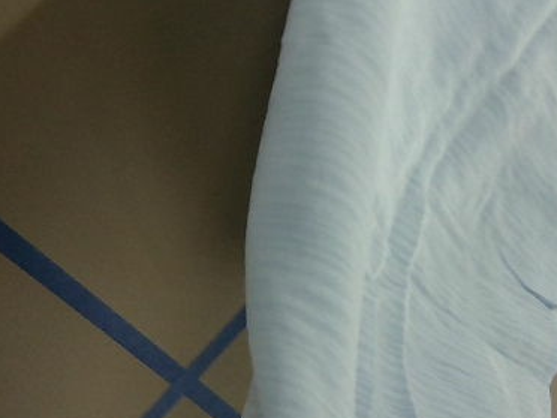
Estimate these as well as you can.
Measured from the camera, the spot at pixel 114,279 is 27.0 centimetres away.
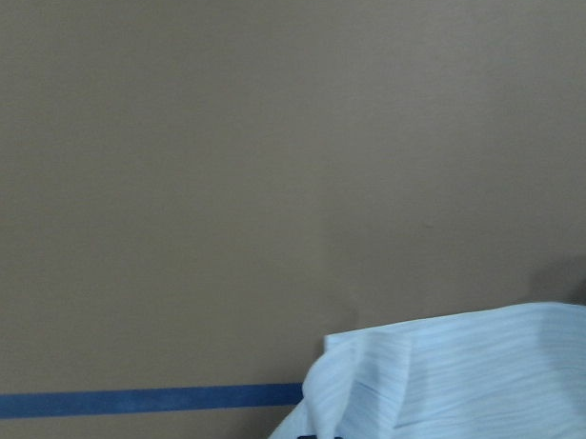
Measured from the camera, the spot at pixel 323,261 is 20.8 centimetres away.
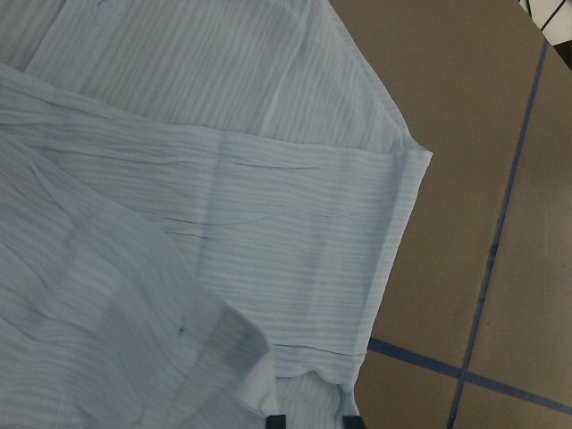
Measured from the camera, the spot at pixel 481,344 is 50.2 centimetres away.
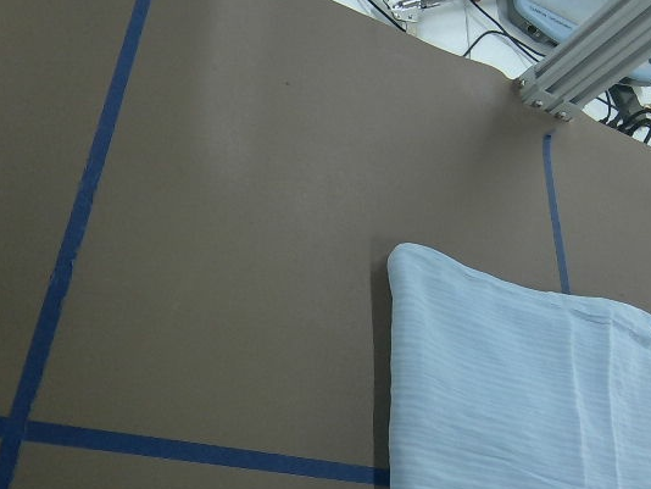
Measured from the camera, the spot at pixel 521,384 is 43.4 centimetres away.
